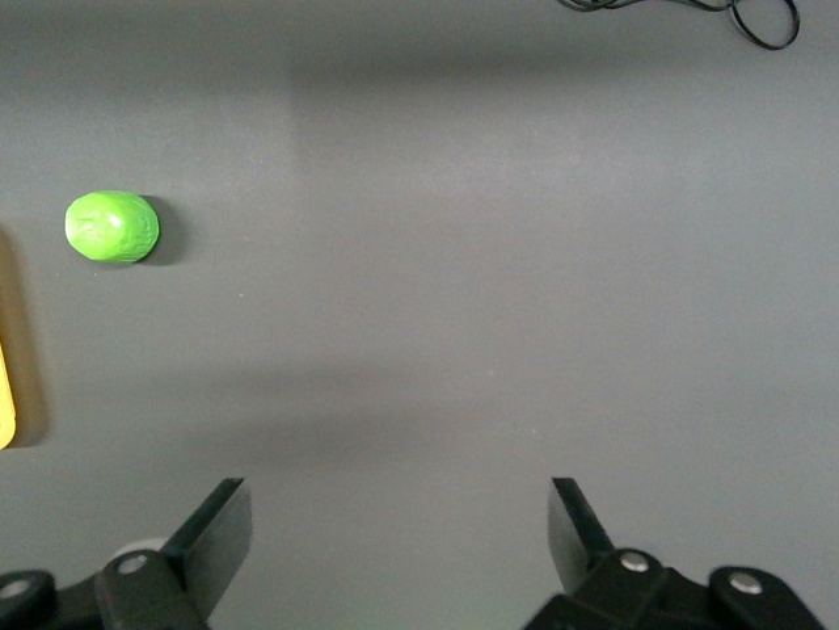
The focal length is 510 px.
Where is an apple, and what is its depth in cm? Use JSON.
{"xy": [113, 227], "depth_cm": 48.9}
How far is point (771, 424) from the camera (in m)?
0.591
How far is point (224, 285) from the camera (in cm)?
56.3
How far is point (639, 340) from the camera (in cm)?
57.3
